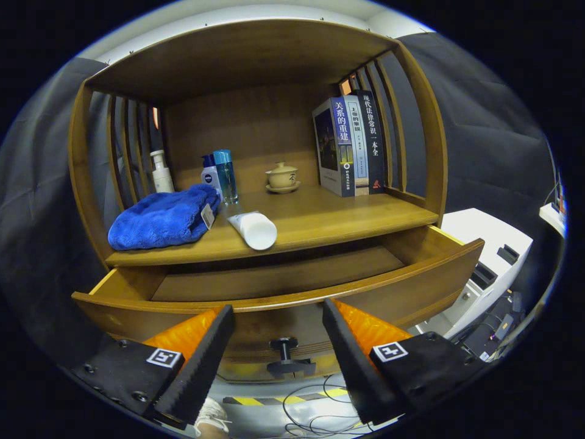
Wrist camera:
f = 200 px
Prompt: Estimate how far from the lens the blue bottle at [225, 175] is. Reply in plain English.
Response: Close to 42.9 centimetres.

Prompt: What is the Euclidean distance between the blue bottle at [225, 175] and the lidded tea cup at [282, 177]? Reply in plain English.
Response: It's about 13.2 centimetres.

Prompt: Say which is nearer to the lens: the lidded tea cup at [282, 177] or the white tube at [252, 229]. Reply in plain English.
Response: the white tube

